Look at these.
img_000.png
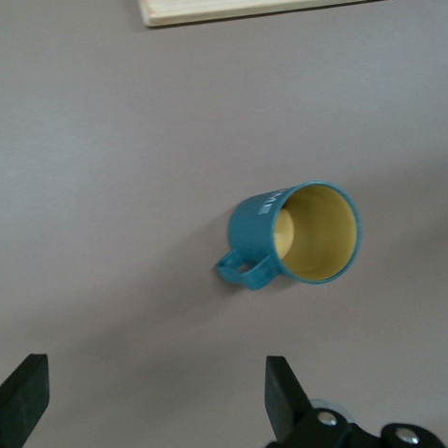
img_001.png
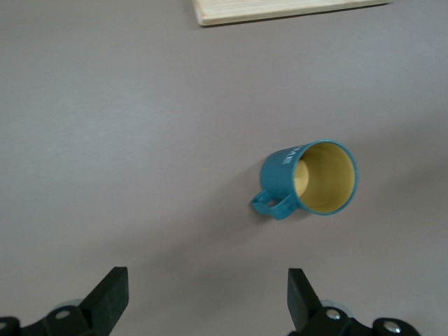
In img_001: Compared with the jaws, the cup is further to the right in the image.
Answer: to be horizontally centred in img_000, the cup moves left.
